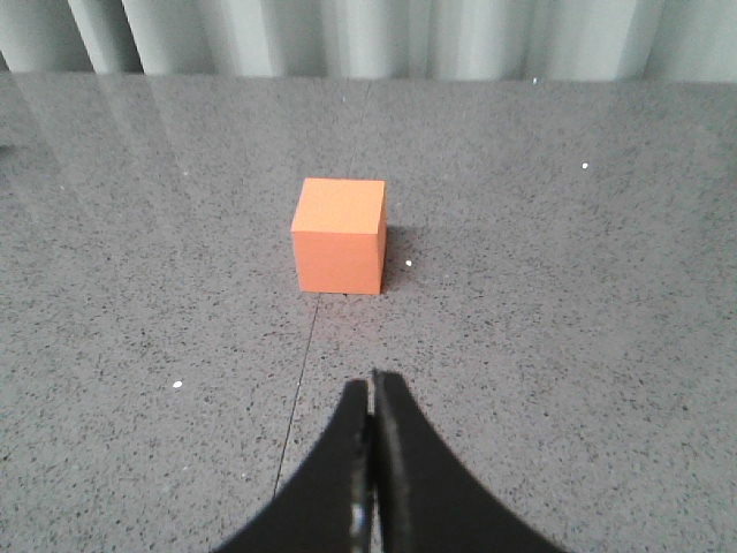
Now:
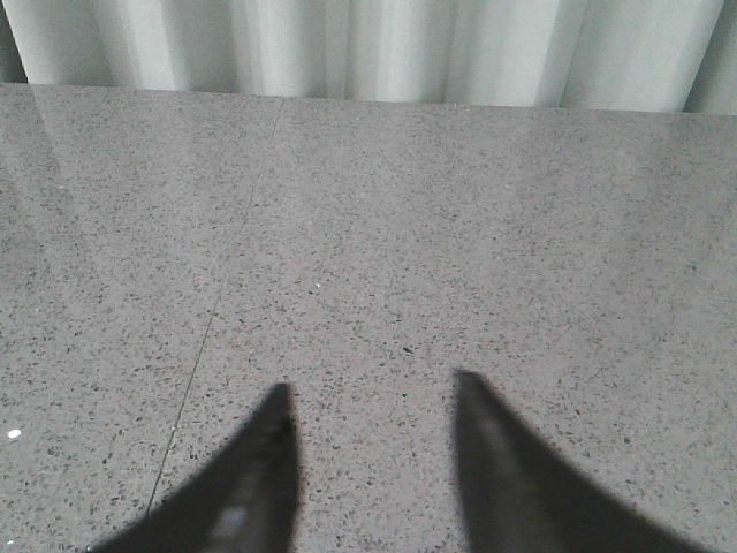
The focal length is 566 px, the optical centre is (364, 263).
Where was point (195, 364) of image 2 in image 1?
[310, 331]
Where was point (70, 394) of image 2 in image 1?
[216, 354]
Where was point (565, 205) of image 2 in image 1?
[641, 185]
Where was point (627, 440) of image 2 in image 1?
[685, 408]
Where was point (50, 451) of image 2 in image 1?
[206, 399]
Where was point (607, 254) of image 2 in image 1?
[680, 234]
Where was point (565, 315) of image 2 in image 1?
[635, 293]
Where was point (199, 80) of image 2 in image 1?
[293, 65]
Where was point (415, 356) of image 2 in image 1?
[495, 329]
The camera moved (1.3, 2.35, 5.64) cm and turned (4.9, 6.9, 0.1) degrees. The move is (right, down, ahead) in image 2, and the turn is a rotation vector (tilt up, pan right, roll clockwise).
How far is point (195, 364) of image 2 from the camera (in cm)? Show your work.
Same point in image 1: (310, 331)
Lens distortion: small
With the camera's turn undone = (310, 331) rotated by (-4.9, -6.9, -0.1) degrees = (239, 383)
Disparity in x = 239 - 195 = 44 px
Pixels from centre = 239 - 364 = -125 px
Depth = (focal length * move right - pixels from centre * move ahead) / disparity = (566 * 1.3 - (-125) * 5.64) / 44 = (735.8 - (-705)) / 44 = 1440.8 / 44 = 32.7 cm
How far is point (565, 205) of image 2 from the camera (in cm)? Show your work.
Same point in image 1: (641, 185)
Lens distortion: small
With the camera's turn undone = (641, 185) rotated by (-4.9, -6.9, -0.1) degrees = (559, 236)
Disparity in y = 236 - 205 = 31 px
Pixels from centre = 236 - 263 = -27 px
Depth = (focal length * move down - pixels from centre * move ahead) / disparity = (566 * 2.35 - (-27) * 5.64) / 31 = (1330.1 - (-152.28)) / 31 = 1482.38 / 31 = 47.8 cm
